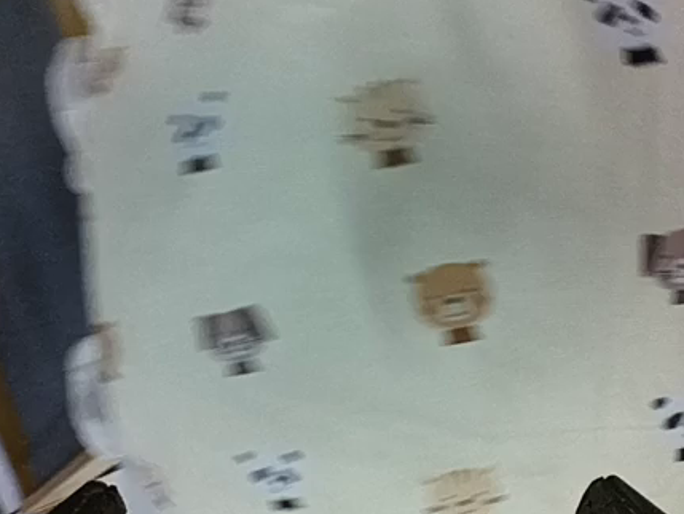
Operator: Would you say pixel (35,321) or pixel (66,16) is farther from the camera?
Robot: pixel (35,321)
Operator: If you measured straight from the bed at (10,174) to pixel (491,37) with a ruler, what would you get (cm)?
Robot: 46
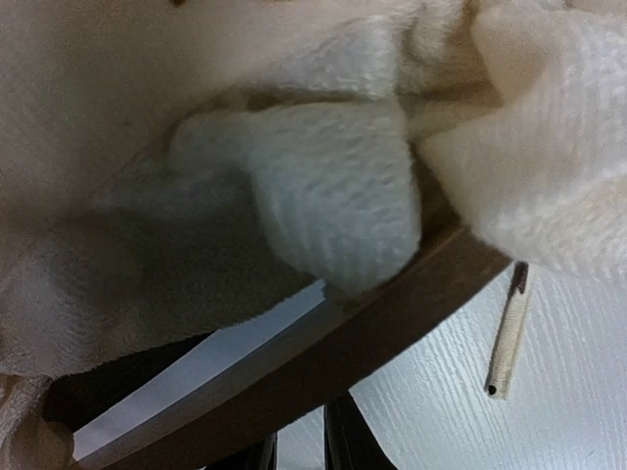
Operator: If you measured straight from pixel (534,313) to pixel (412,400) with a ruler, what would you get (cm)?
Robot: 7
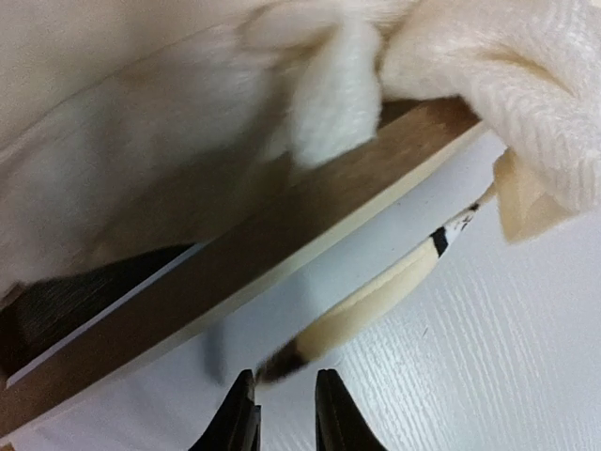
Operator: If you measured straight from pixel (492,253) to pixel (377,321) with a ruler, what would you get (cm)?
Robot: 7
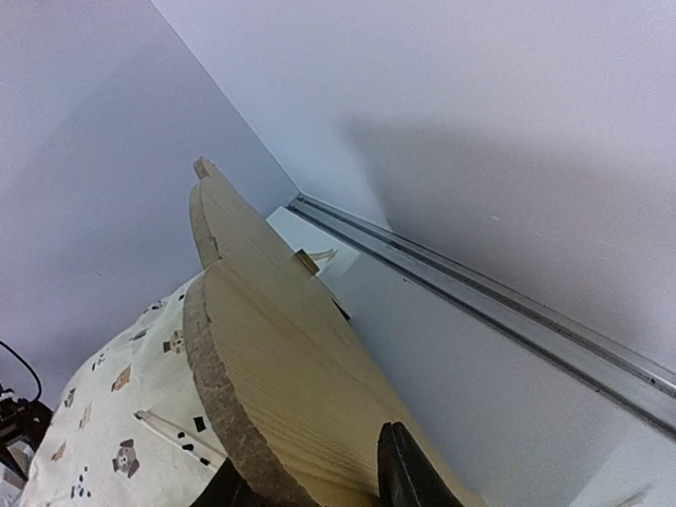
Operator: If you measured straight from pixel (250,435) to pixel (344,33) with a ruler, what would you get (cm)?
Robot: 30
